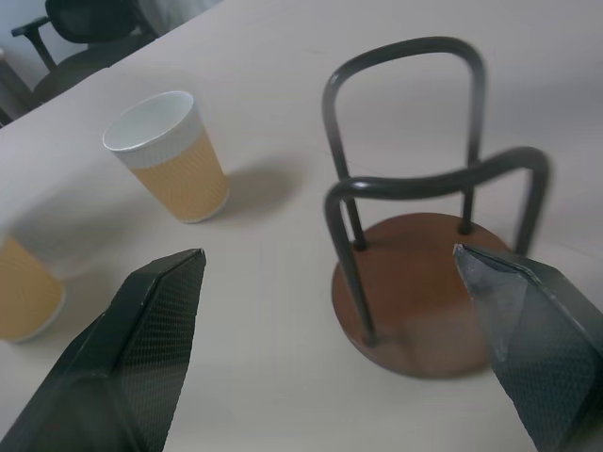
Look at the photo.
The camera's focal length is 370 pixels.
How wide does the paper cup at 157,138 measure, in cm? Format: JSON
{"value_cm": 6.3}
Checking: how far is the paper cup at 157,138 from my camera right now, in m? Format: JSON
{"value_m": 0.258}
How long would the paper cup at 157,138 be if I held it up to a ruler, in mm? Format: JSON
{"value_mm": 104}
